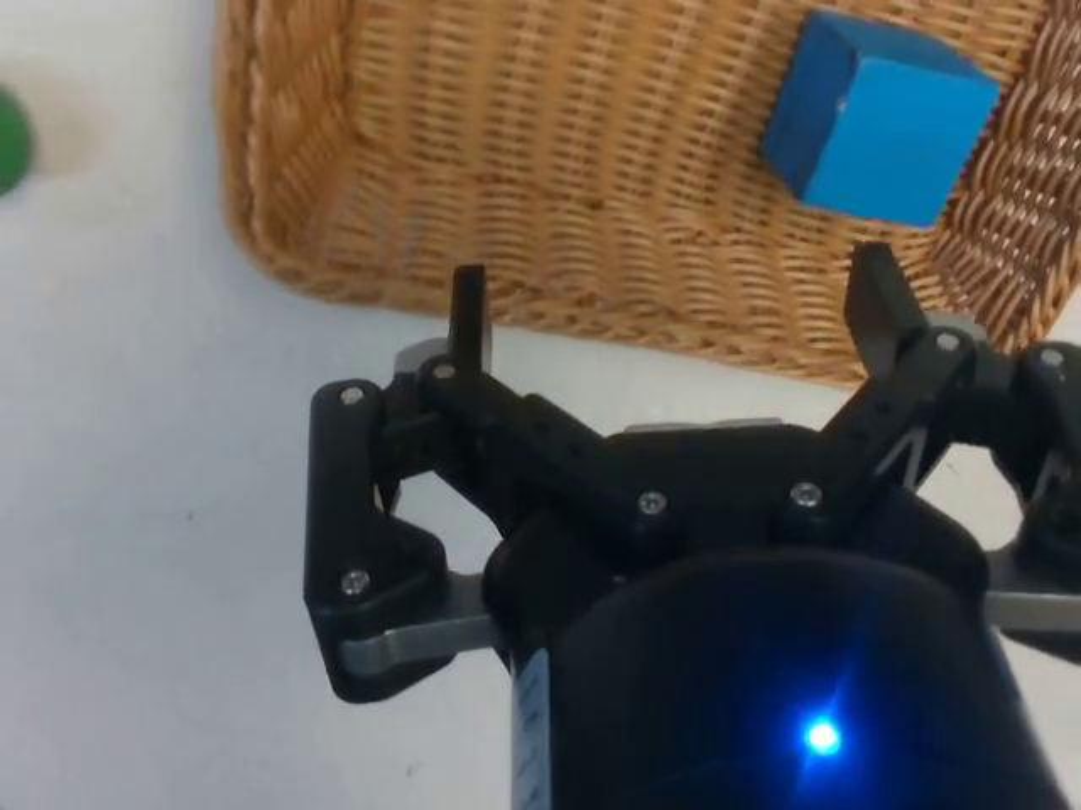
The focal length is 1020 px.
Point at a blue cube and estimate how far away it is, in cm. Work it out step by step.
Location: (884, 110)
Endpoints: (783, 88), (967, 157)
Size in the image = √((967 − 783)² + (157 − 88)²) = 197 px
Real size ≈ 6.5 cm
Distance from the camera = focal length × real size ÷ size in the image = 1020 × 6.5 ÷ 197 = 33.7 cm
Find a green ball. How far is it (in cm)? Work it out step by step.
Location: (17, 139)
Endpoints: (16, 102), (16, 186)
Size in the image = 186 − 102 = 84 px
Real size ≈ 2.7 cm
Distance from the camera = focal length × real size ÷ size in the image = 1020 × 2.7 ÷ 84 = 32.8 cm
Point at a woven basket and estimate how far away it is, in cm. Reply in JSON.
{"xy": [564, 144], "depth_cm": 36.8}
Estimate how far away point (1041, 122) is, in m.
0.371
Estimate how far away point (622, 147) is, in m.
0.373
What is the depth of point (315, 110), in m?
0.337
